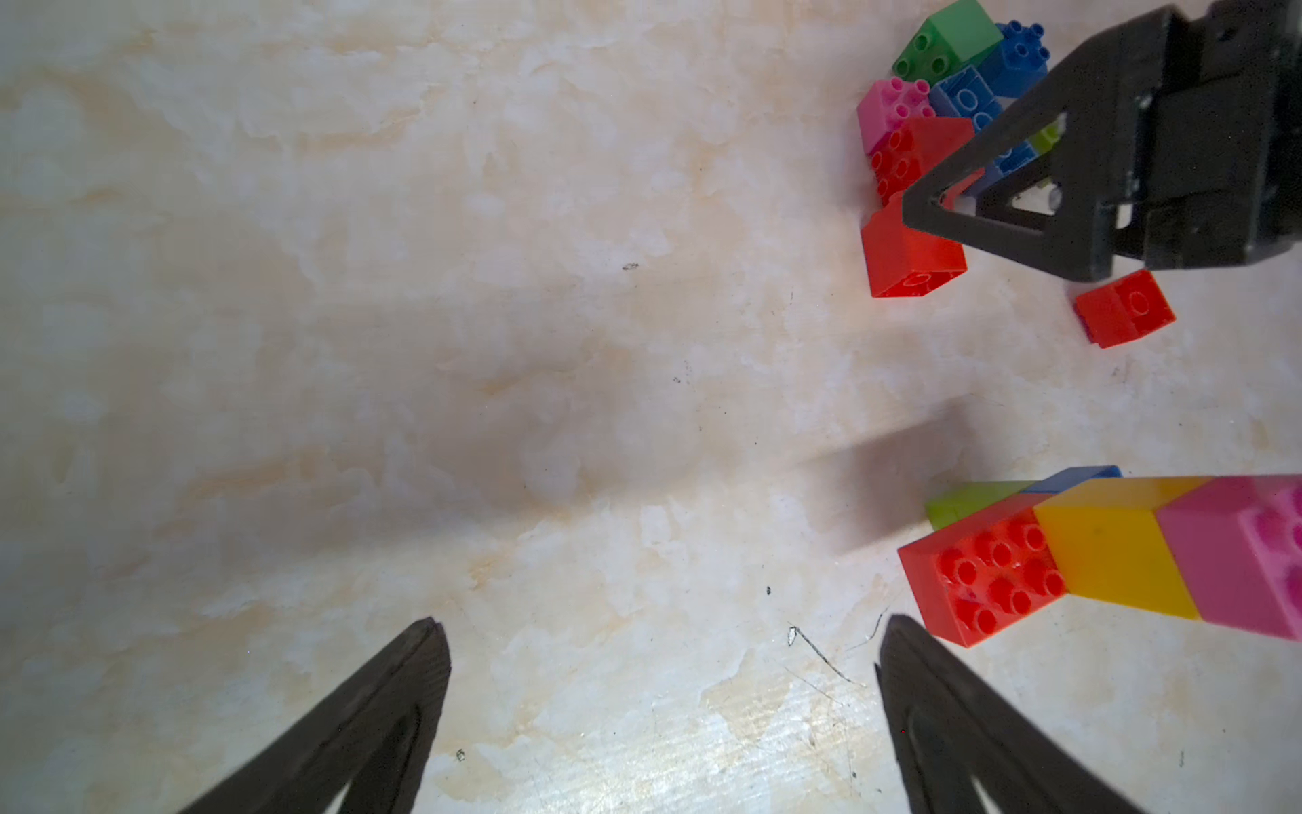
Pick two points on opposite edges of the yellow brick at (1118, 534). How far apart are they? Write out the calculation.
True span ≈ 4.0 cm
Edges: (1113, 602), (1124, 478)
Apparent span = sqrt((1124 - 1113)^2 + (602 - 478)^2) = 124 px
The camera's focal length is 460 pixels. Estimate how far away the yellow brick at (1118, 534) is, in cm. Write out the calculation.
Depth = focal length * true span / apparent span = 460 * 4.0 / 124 = 14.8 cm
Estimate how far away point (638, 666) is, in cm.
19.3
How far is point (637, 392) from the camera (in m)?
0.216
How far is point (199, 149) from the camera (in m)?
0.203
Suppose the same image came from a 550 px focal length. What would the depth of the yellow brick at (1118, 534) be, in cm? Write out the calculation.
Depth = focal length * true span / apparent span = 550 * 4.0 / 124 = 17.7 cm
